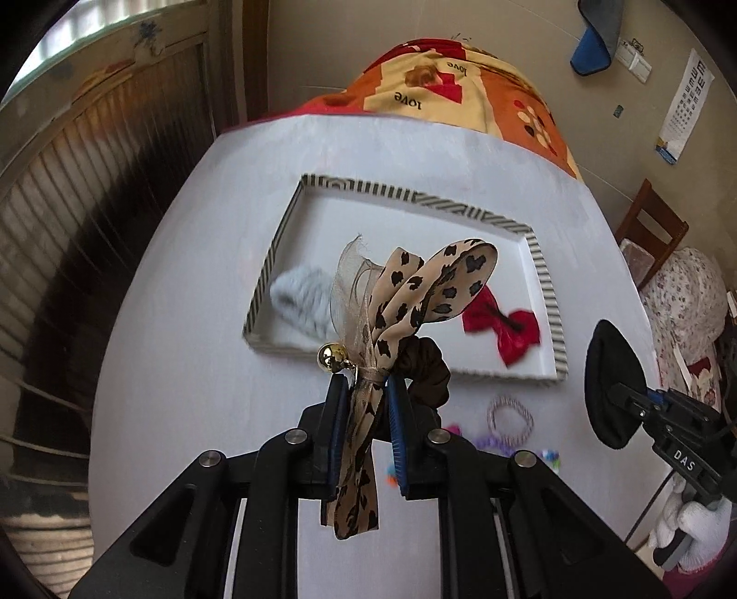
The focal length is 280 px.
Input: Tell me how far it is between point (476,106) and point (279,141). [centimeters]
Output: 36.9cm
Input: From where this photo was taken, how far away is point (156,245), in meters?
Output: 0.279m
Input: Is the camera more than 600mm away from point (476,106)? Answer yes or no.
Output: No
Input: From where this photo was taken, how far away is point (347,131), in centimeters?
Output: 37.8cm
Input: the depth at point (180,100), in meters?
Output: 0.331m
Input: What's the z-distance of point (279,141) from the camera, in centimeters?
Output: 36.9cm
